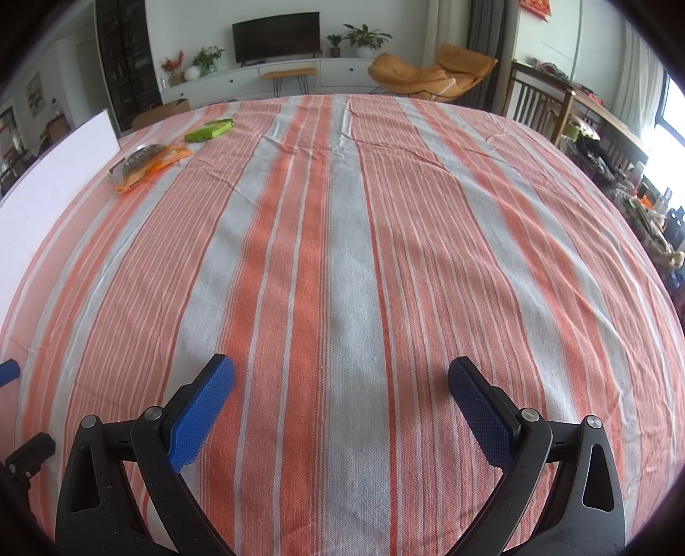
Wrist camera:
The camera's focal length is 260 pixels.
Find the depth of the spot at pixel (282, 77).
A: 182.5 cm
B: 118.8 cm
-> A
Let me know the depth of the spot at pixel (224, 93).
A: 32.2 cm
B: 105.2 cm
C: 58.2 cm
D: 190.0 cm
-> D
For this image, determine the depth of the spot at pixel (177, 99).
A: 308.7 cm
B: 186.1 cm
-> B
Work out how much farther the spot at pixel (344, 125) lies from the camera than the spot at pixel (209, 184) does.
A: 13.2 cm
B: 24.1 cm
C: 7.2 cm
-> C
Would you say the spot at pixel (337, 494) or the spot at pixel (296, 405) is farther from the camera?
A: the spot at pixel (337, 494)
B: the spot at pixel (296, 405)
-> B
